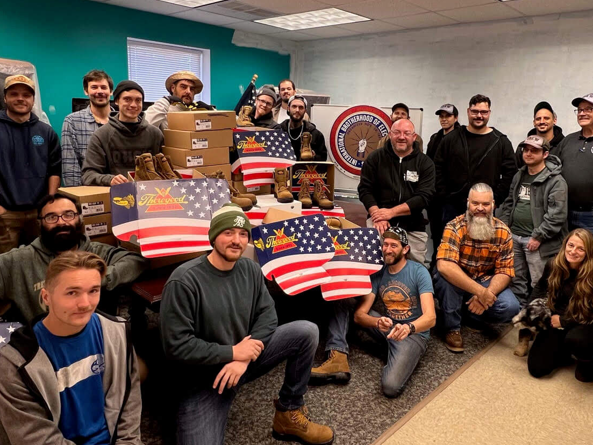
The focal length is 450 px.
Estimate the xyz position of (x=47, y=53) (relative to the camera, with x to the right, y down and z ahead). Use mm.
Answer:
(-2824, -1980, 5366)

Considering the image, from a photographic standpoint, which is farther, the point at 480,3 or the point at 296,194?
the point at 480,3

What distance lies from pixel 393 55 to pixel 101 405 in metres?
6.09

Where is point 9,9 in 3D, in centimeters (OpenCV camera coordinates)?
(-303, -231, 499)

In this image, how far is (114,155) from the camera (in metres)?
3.00

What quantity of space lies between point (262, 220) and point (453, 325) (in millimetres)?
1549

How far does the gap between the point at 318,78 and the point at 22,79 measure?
5332mm

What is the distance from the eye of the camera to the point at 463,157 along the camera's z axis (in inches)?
143

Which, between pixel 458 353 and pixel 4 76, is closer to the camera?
pixel 458 353

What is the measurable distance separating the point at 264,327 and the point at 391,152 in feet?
6.29

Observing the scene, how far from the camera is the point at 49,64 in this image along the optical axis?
541 centimetres

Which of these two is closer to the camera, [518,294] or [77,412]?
[77,412]

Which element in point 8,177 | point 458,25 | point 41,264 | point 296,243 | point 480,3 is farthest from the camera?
point 458,25

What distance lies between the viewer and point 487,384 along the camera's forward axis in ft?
8.88

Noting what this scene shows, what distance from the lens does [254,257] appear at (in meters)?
2.90

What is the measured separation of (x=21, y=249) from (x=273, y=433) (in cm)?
151

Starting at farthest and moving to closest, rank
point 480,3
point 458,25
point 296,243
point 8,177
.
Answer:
point 458,25 > point 480,3 > point 8,177 > point 296,243

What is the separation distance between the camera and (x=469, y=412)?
2.46 metres

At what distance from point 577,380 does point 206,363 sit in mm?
2272

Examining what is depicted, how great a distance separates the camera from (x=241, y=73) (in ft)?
23.9

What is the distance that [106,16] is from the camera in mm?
5714

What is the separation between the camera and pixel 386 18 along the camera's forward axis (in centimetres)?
540

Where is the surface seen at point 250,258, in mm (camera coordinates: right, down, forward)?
(-253, 198, 2765)
